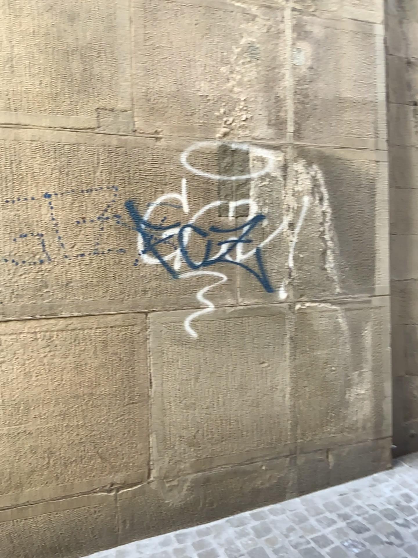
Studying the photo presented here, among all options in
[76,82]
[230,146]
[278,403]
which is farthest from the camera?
[278,403]

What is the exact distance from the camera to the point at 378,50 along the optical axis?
2.81 metres

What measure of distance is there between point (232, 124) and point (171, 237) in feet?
2.31

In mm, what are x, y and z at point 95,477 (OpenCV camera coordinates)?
(-578, 1011, 2354)

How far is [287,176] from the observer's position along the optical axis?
264 centimetres

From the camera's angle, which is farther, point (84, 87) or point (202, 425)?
point (202, 425)

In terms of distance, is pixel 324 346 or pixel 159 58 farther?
pixel 324 346

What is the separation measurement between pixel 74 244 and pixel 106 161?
44cm

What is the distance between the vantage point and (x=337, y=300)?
278 centimetres

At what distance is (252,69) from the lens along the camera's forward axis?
2.54 meters

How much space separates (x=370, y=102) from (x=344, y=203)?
2.07 ft

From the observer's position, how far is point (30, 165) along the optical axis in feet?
7.18

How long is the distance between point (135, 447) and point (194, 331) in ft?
2.19

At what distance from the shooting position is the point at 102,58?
227cm

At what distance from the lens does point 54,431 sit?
228 centimetres

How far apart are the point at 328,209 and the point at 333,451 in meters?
1.46

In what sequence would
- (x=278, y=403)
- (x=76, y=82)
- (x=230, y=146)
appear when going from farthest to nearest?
(x=278, y=403) > (x=230, y=146) > (x=76, y=82)

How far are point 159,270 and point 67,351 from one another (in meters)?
0.60

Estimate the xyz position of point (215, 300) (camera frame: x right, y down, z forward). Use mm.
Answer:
(31, 127, 2523)

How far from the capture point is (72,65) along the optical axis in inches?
87.5

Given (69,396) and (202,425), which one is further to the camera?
(202,425)

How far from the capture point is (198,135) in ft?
8.05

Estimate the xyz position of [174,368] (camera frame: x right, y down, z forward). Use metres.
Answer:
(-0.19, 0.48, 2.47)
